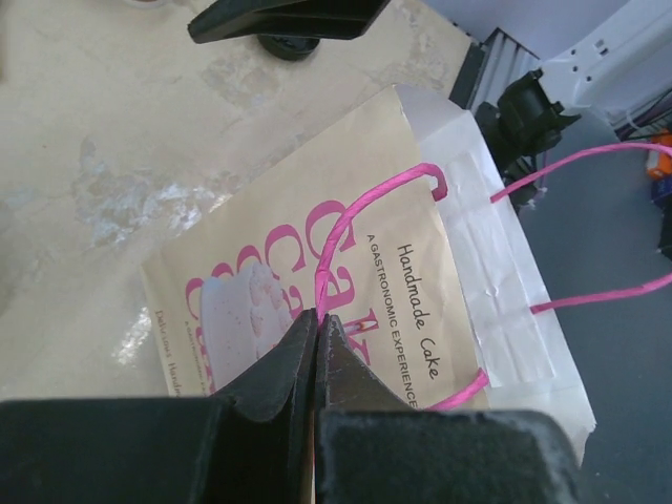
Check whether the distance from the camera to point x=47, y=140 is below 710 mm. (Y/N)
Y

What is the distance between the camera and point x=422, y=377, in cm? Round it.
18 cm

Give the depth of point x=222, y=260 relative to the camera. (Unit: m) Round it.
0.28 m

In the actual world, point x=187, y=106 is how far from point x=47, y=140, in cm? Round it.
14 cm

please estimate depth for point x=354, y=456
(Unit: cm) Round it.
3 cm

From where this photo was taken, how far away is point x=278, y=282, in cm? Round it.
24 cm

